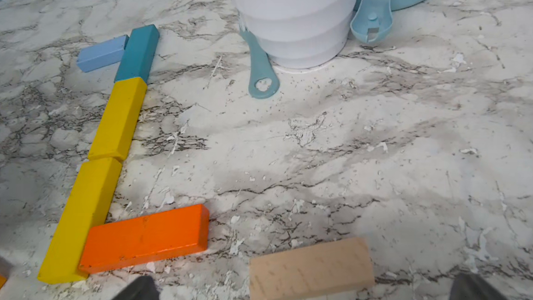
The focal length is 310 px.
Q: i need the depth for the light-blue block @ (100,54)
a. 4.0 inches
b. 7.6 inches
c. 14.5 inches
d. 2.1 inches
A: c. 14.5 inches
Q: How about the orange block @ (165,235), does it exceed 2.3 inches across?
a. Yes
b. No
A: b. No
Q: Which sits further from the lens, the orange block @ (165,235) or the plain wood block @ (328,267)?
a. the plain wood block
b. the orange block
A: b. the orange block
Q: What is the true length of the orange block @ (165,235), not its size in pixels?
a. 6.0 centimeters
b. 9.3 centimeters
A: b. 9.3 centimeters
